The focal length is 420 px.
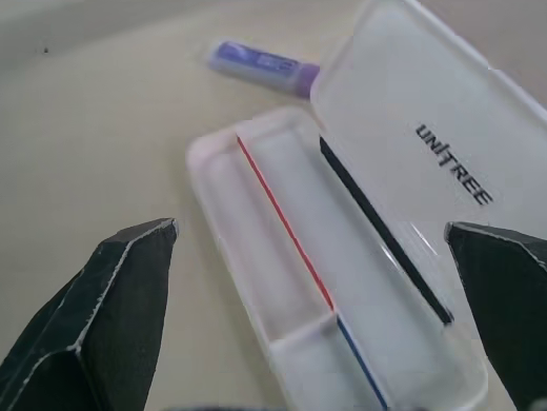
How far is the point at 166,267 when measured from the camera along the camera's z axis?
9.4 cm

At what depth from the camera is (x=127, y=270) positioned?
7.4cm

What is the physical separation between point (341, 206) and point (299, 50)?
0.481ft

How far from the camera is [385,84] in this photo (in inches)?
8.83

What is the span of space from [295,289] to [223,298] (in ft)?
0.124

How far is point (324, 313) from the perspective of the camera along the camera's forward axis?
212mm

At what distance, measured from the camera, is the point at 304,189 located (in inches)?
9.85

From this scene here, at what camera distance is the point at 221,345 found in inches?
8.21

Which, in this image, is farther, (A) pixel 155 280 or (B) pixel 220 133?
(B) pixel 220 133

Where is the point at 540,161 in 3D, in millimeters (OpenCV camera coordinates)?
(110, -18, 168)

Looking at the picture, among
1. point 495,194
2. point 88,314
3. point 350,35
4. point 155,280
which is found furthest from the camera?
point 350,35

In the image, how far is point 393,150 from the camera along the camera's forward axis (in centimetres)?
22.2

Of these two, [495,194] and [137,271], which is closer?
[137,271]

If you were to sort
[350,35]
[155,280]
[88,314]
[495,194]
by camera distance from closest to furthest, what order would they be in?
[88,314] → [155,280] → [495,194] → [350,35]

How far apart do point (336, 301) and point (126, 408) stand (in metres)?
0.155

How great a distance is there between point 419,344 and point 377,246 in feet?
0.175

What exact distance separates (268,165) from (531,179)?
14.4 cm

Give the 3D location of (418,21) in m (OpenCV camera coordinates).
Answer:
(0.074, -0.094, 0.207)

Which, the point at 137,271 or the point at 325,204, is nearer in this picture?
the point at 137,271

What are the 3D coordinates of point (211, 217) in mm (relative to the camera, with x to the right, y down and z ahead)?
(-35, 7, 243)

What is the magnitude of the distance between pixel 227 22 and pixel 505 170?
0.844 feet

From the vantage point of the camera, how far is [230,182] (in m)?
0.258

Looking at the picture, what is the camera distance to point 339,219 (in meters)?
0.237
